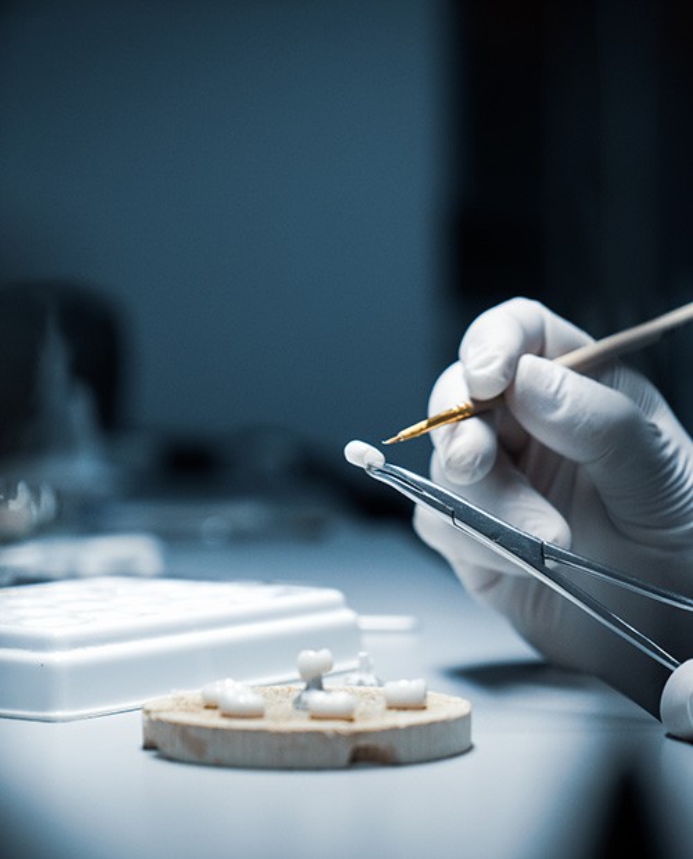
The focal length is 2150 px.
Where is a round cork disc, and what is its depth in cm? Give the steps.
Location: (306, 733)
Edge pixels: (143, 733), (470, 730)
Size in the image = sqrt((470 - 143)^2 + (733 - 730)^2) = 327 px
Physical size ≈ 8.8 cm
Depth = focal length * physical size / size in the image = 2150 * 8.8 / 327 = 57.9 cm
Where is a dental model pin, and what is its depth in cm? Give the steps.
Location: (312, 674)
Edge pixels: (300, 708), (323, 647)
Size in the image = sqrt((323 - 300)^2 + (708 - 647)^2) = 65 px
Physical size ≈ 1.8 cm
Depth = focal length * physical size / size in the image = 2150 * 1.8 / 65 = 59.5 cm
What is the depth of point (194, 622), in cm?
69.2
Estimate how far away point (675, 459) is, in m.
0.726
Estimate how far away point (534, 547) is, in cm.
64.3
